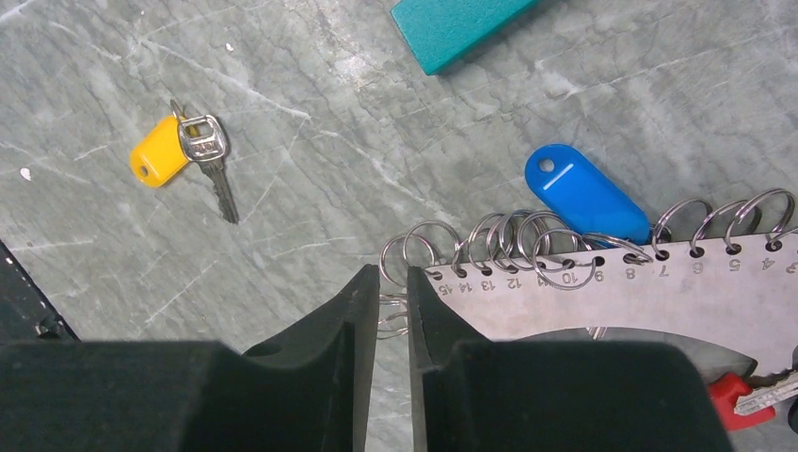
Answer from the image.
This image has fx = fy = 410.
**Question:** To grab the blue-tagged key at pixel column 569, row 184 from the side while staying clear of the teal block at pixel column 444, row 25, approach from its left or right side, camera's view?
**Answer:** right

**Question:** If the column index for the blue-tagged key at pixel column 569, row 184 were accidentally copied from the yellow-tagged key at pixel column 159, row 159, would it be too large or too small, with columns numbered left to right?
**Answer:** too small

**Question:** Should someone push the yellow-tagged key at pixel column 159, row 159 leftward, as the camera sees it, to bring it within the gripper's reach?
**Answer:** no

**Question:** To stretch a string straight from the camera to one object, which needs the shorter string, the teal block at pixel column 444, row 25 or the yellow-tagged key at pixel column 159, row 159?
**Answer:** the teal block

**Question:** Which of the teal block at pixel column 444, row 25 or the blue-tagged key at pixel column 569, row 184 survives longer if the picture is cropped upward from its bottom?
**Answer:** the teal block

